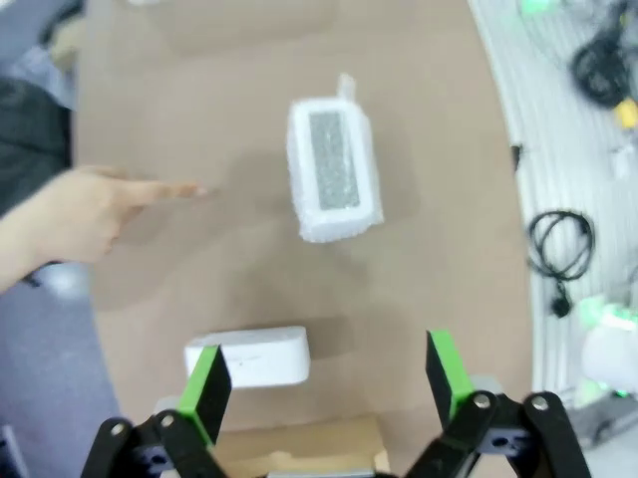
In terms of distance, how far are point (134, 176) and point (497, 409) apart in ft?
1.54

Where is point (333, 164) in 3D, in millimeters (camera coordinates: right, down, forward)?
(12, -81, 361)

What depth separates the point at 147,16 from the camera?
41.8cm

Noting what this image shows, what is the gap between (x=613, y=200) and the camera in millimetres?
552

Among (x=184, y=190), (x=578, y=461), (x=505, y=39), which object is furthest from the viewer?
(x=505, y=39)

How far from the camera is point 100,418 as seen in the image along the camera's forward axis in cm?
141.5

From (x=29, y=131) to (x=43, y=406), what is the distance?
5.973 ft

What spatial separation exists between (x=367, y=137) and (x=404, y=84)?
119mm

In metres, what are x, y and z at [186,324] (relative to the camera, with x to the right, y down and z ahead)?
(-0.172, 0.102, 0.433)

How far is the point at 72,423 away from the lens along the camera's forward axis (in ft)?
4.68

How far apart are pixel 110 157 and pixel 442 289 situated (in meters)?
0.47

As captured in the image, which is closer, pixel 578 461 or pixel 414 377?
pixel 578 461

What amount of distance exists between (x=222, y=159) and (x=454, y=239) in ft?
0.98

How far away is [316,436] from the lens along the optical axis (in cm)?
40.1

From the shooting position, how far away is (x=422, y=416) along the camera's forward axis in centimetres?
43.7

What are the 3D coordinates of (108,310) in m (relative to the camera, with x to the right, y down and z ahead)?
(-0.295, 0.091, 0.434)

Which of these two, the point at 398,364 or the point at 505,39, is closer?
the point at 398,364

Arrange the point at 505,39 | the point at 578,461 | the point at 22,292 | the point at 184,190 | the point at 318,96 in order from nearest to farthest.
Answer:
1. the point at 578,461
2. the point at 184,190
3. the point at 318,96
4. the point at 505,39
5. the point at 22,292

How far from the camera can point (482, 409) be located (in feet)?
0.29

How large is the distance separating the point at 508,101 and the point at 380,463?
0.60 m

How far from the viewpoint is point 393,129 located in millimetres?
422

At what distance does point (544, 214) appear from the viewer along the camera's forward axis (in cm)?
54.5

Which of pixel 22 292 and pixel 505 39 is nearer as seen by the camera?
pixel 505 39
